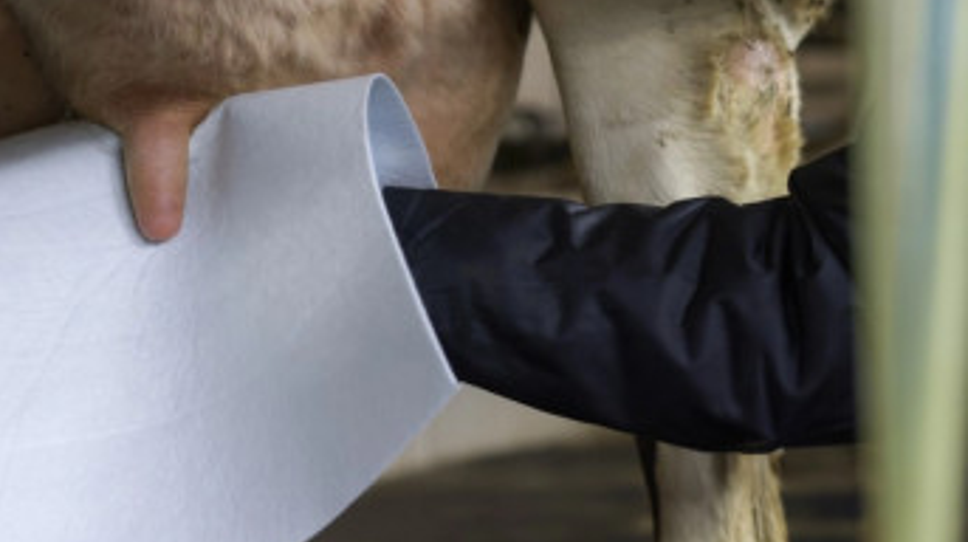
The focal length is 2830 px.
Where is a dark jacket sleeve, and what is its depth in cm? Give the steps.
Location: (647, 309)
Opposite edges: (410, 269), (850, 337)
Apparent size = sqrt((850 - 410)^2 + (337 - 269)^2) = 445 px
Actual size ≈ 19.4 cm
Distance = focal length * actual size / apparent size = 2830 * 19.4 / 445 = 123.4 cm
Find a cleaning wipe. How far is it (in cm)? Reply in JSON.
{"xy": [128, 359], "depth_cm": 141.4}
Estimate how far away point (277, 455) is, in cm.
133.8
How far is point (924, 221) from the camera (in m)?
0.77
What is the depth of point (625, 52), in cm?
152.2
